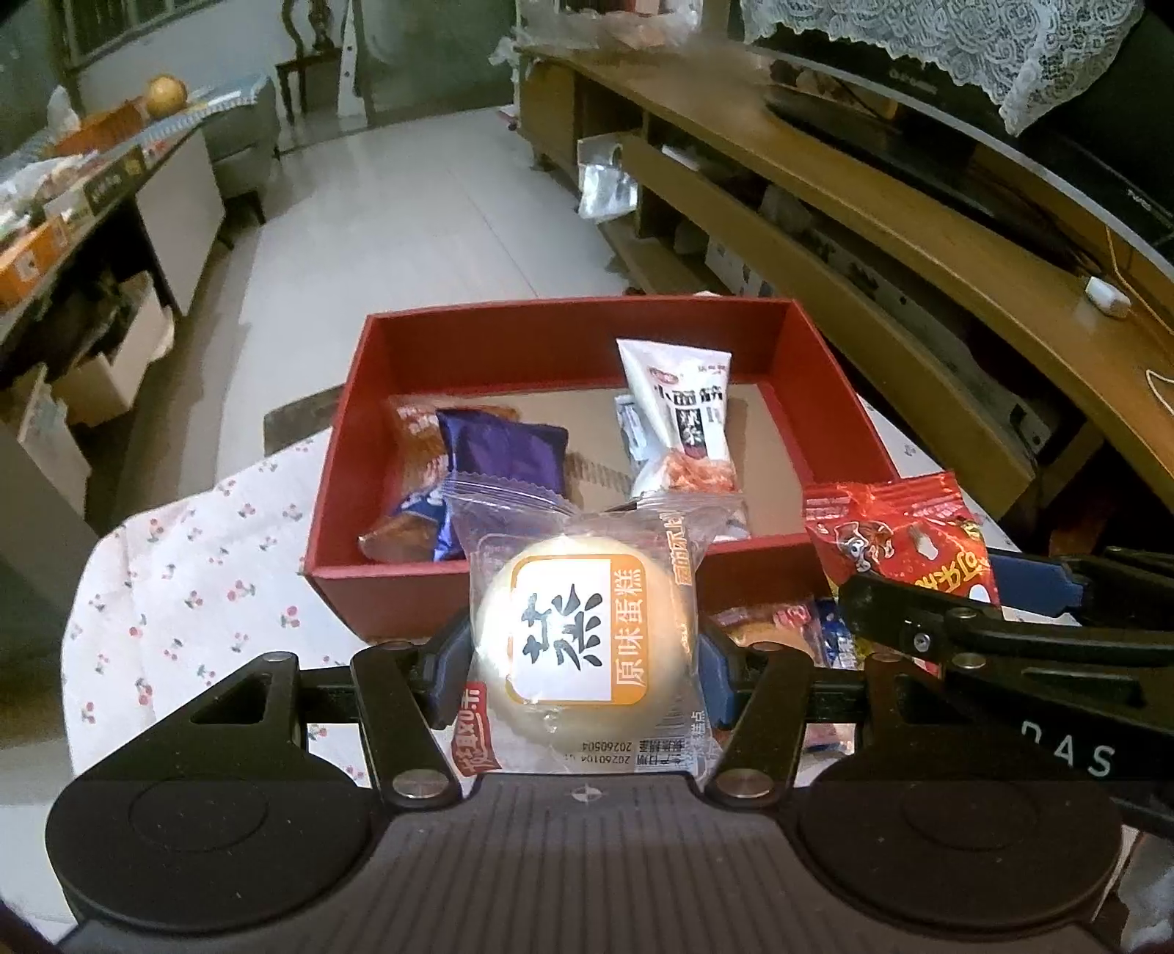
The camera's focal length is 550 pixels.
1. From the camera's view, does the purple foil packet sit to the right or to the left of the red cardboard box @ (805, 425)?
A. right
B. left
B. left
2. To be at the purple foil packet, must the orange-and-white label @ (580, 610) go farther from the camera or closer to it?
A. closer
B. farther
B. farther
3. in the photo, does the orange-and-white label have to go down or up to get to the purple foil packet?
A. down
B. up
B. up
